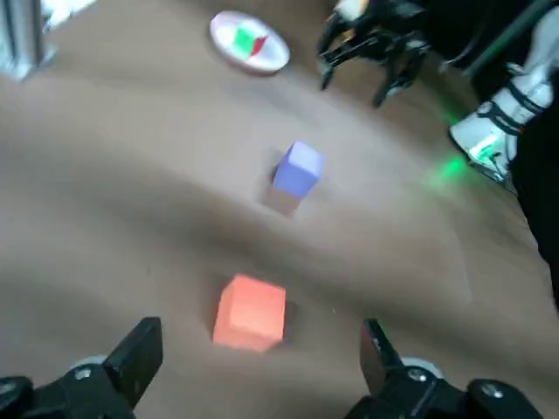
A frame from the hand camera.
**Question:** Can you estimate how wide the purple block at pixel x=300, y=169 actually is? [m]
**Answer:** 0.07 m

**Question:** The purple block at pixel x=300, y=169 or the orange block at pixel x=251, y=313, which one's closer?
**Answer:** the orange block

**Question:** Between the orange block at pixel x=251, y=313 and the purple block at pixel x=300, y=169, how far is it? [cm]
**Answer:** 25 cm

